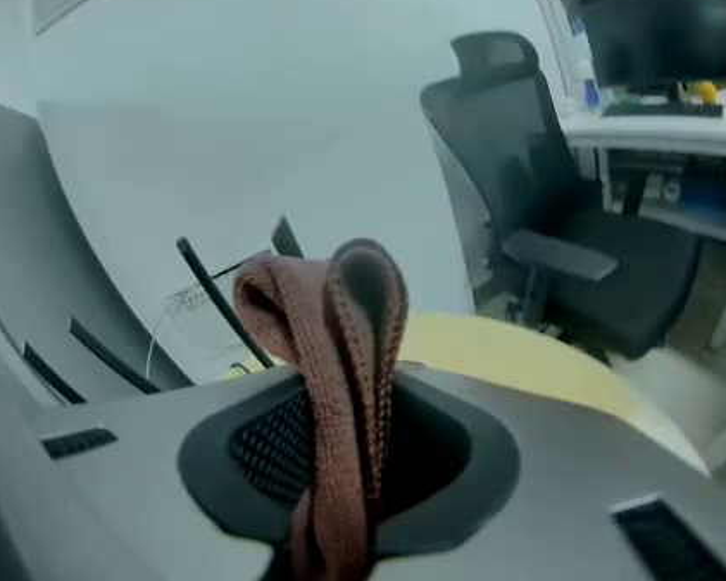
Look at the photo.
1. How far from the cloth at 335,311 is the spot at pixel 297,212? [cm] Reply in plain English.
distance from the spot at pixel 297,212 to the cloth at 335,311 is roughly 53.7 cm
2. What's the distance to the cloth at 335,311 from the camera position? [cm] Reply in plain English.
The cloth at 335,311 lies at roughly 8.2 cm from the camera.
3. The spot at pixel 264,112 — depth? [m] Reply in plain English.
From the viewpoint of this photo, the spot at pixel 264,112 is 0.444 m away.
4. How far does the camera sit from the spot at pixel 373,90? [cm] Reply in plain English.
The camera is separated from the spot at pixel 373,90 by 48.7 cm.
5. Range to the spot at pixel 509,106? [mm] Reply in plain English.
The spot at pixel 509,106 appears at a camera distance of 575 mm.
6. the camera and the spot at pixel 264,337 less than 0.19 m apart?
yes
